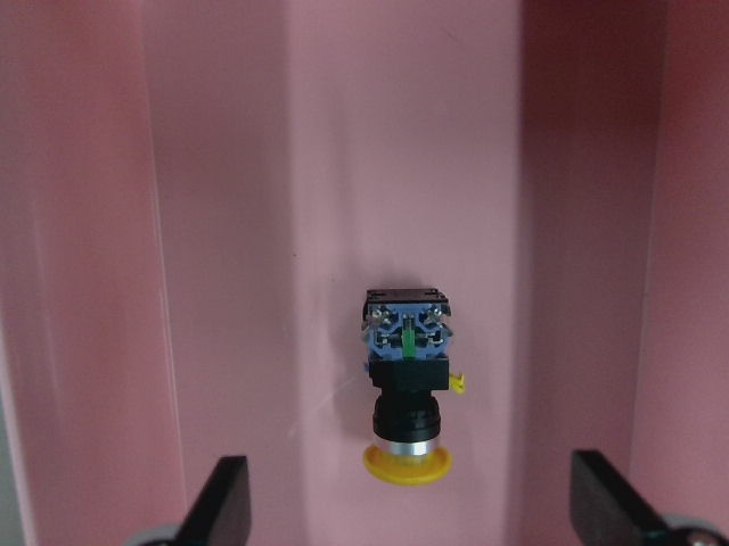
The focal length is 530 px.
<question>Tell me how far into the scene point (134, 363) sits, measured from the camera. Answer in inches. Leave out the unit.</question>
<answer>8.2</answer>
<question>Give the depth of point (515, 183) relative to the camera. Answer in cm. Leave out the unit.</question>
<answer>22.9</answer>
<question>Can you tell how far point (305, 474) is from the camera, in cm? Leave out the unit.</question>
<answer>25.1</answer>
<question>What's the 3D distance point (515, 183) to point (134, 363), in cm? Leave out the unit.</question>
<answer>17.4</answer>
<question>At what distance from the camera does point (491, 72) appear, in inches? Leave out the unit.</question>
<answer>8.7</answer>
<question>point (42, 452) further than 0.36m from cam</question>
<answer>No.</answer>
